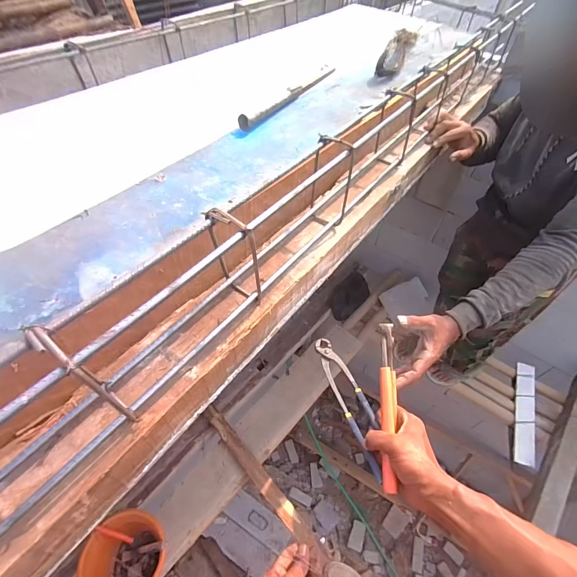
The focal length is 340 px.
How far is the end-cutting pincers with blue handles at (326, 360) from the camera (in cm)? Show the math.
Endpoints: (314, 342), (381, 480)
Physical span ≈ 24.2 cm
Span in the image = √((381 − 314)² + (480 − 342)²) = 153 px
Distance = focal length × physical span ÷ span in the image = 340 × 24.2 ÷ 153 = 53.8 cm
